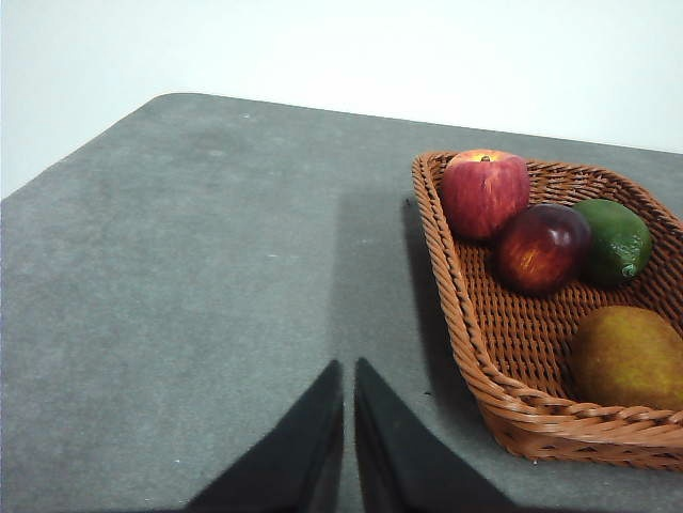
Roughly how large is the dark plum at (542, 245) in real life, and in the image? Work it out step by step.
Physical span ~ 6.6 cm
Edges: (524, 293), (559, 204)
Span in pixels = sqrt((559 - 524)**2 + (293 - 204)**2) = 96 px
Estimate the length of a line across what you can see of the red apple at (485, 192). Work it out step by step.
Physical span ~ 7.2 cm
Edges: (485, 150), (485, 239)
Span in pixels = 239 - 150 = 89 px
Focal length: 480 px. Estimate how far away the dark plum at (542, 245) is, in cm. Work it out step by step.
Depth = focal length * physical span / span in pixels = 480 * 6.6 / 96 = 33.0 cm
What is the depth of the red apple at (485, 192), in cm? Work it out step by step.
Depth = focal length * physical span / span in pixels = 480 * 7.2 / 89 = 38.8 cm
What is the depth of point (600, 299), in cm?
35.3
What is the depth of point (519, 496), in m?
0.224
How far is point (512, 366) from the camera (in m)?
0.285
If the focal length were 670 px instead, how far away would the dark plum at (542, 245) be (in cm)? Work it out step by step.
Depth = focal length * physical span / span in pixels = 670 * 6.6 / 96 = 46.1 cm
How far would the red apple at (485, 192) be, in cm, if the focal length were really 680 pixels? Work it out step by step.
Depth = focal length * physical span / span in pixels = 680 * 7.2 / 89 = 55.0 cm
